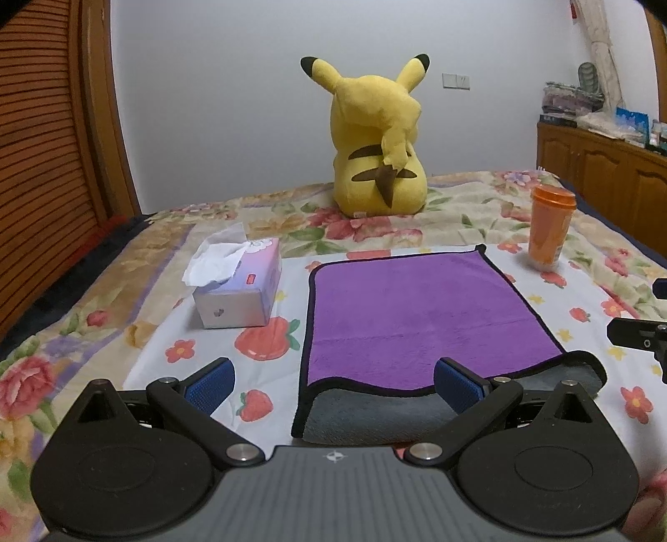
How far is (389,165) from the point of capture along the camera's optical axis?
0.636 metres

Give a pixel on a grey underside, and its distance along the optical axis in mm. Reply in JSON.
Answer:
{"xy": [375, 417], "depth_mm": 229}

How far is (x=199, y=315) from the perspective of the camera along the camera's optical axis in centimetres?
40.8

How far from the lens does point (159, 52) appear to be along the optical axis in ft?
3.781

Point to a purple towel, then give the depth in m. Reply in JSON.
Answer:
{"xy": [417, 309], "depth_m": 0.381}

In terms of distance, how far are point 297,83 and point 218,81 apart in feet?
1.443

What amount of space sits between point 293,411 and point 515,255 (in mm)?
458

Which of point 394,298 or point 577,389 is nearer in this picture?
point 577,389

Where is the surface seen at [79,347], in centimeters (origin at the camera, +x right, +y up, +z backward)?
(-38.9, -8.9, -34.1)

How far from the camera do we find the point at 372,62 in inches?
52.31

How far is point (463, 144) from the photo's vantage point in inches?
62.32

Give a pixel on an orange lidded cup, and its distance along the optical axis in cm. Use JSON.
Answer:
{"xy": [550, 225], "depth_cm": 39.4}

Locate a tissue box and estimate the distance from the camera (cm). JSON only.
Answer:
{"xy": [238, 288], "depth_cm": 35.6}

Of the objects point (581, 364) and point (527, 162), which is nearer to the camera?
point (581, 364)

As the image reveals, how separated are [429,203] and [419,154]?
1013 millimetres

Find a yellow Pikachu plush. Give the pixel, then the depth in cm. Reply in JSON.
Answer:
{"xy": [375, 146], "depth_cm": 66.3}

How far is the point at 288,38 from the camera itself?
1.225 meters

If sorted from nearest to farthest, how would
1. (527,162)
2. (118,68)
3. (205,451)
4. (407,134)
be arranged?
(205,451), (407,134), (118,68), (527,162)

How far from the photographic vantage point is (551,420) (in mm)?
62

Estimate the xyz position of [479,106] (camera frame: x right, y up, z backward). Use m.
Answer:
(0.837, 1.067, -1.452)

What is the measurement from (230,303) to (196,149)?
5.151 feet

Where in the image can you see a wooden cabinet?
(605,167)

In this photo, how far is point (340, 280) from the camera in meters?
0.453
